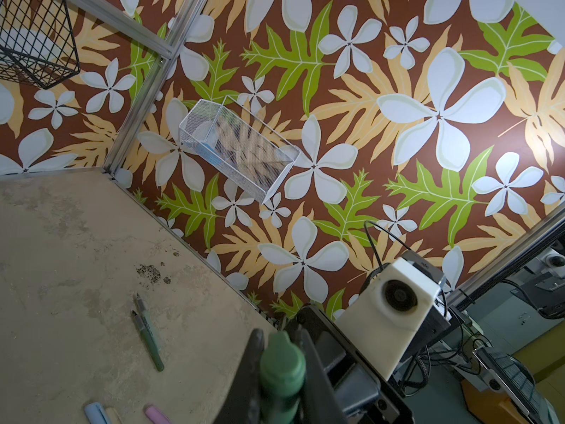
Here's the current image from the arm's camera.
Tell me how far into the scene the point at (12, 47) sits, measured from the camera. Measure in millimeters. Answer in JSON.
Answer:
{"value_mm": 385}
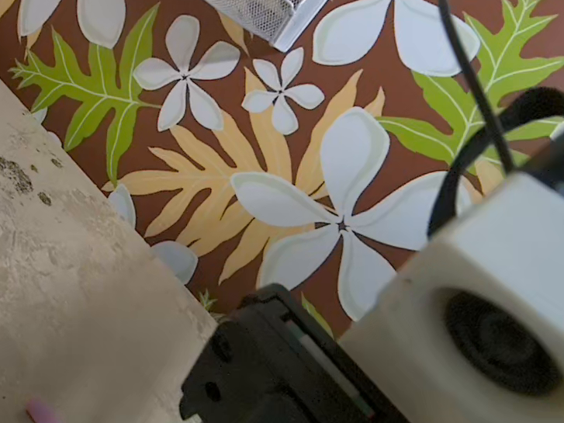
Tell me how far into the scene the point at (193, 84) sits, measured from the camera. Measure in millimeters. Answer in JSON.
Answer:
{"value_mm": 706}
